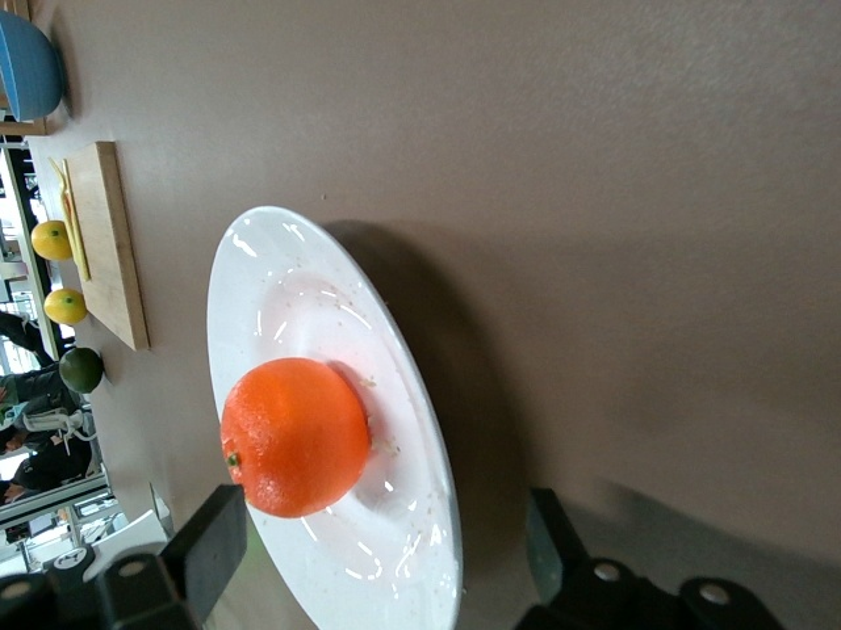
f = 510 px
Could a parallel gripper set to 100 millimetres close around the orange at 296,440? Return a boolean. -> True
